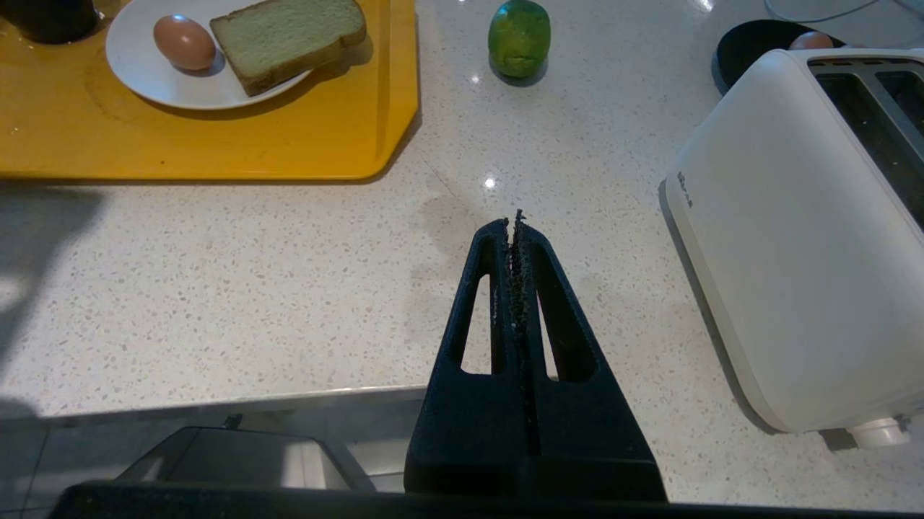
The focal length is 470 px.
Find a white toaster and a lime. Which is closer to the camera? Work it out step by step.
White toaster: at (794, 186), depth ≈ 27.6 cm
Lime: at (521, 27), depth ≈ 43.8 cm
Comparison: 27.6 < 43.8
Answer: white toaster
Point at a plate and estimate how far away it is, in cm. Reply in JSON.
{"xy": [203, 89], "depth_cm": 42.1}
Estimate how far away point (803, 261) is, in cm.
27.3
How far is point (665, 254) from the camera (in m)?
0.398
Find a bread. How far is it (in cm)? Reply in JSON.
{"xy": [280, 37], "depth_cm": 42.7}
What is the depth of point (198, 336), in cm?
32.4
